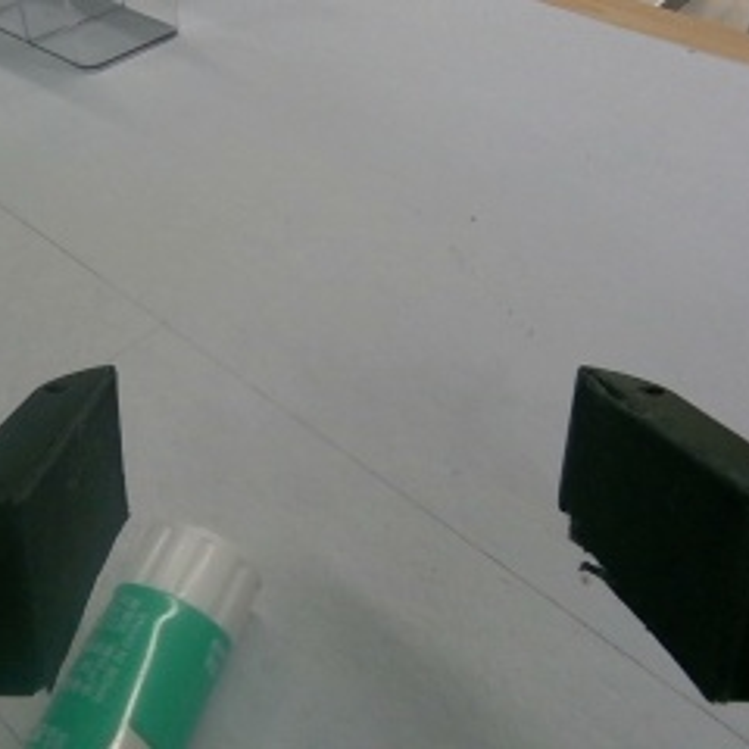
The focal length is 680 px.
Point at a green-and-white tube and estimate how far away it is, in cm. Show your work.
Position in the image: (154, 656)
Endpoints: (94, 627), (213, 689)
Apparent span = sqrt((213 - 94)^2 + (689 - 627)^2) = 134 px
Real span: about 2.4 cm
Distance from the camera = focal length * real span / apparent span = 680 * 2.4 / 134 = 12.2 cm
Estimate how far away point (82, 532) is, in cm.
8.4
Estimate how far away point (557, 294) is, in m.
0.215
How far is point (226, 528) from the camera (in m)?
0.160
